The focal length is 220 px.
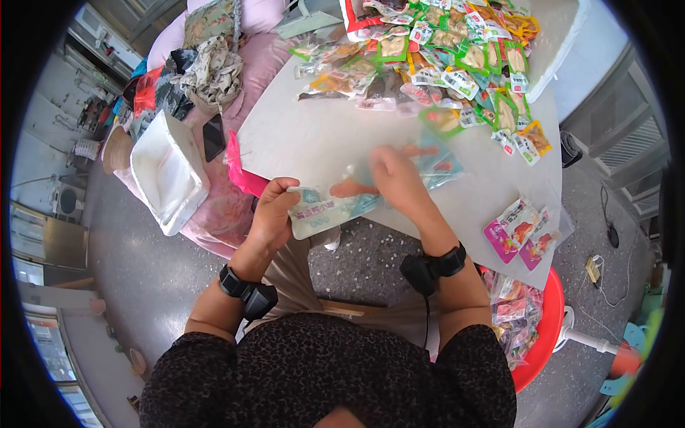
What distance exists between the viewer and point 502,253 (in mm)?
319

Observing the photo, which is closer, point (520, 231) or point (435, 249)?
point (435, 249)

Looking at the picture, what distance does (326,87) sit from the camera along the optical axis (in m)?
0.419

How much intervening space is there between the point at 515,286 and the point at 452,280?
1.793 feet

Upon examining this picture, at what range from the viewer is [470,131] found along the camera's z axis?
0.375 meters

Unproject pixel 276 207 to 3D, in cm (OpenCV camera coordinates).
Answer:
(-8.9, -0.9, 27.8)

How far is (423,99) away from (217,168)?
1.835ft

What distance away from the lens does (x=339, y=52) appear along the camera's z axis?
0.437 meters

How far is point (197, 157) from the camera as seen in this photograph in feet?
1.678

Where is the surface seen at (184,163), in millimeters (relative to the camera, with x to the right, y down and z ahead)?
(-432, -137, 464)

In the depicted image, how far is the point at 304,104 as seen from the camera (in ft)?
1.505

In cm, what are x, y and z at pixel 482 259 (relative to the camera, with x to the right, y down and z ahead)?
(24.9, 8.0, 33.0)

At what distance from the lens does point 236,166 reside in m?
0.454

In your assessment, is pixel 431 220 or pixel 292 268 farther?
pixel 292 268

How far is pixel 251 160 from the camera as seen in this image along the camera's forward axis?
0.452 metres

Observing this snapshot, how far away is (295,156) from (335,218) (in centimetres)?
19.0

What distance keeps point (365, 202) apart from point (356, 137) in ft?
0.548

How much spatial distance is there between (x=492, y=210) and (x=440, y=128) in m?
0.188

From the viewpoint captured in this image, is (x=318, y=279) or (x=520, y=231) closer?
(x=520, y=231)

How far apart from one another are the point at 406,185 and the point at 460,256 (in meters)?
0.129

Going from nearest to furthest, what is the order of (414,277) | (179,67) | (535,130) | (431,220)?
(431,220)
(414,277)
(535,130)
(179,67)

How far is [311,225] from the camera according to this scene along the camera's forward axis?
12.32 inches

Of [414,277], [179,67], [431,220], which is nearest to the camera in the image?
[431,220]
